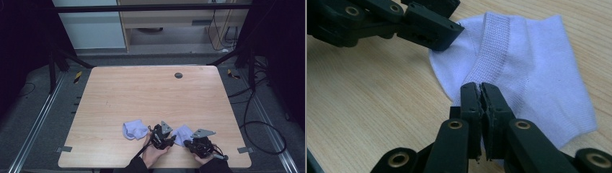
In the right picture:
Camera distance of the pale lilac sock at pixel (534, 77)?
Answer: Roughly 92 millimeters.
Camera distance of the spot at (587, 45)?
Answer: Roughly 123 millimeters.
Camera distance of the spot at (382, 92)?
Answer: Roughly 130 millimeters.
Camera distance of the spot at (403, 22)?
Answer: Roughly 107 millimeters.
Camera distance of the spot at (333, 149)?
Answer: Roughly 118 millimeters.
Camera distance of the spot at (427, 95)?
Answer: Roughly 124 millimeters.
